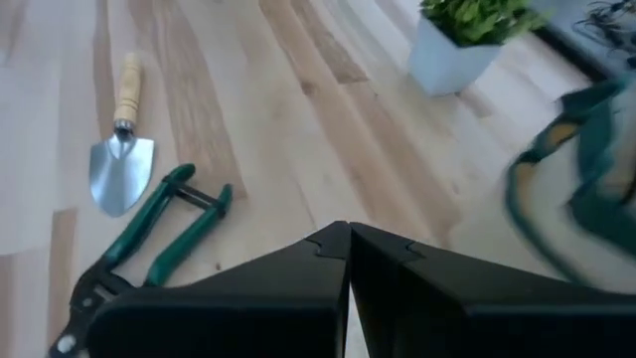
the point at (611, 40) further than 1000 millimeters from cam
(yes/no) yes
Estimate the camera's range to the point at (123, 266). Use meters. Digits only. 0.212
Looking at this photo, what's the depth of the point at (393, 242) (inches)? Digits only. 3.1
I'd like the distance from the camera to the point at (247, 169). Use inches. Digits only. 10.8
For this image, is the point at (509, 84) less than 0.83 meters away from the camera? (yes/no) yes
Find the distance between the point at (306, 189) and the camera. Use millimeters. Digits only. 271
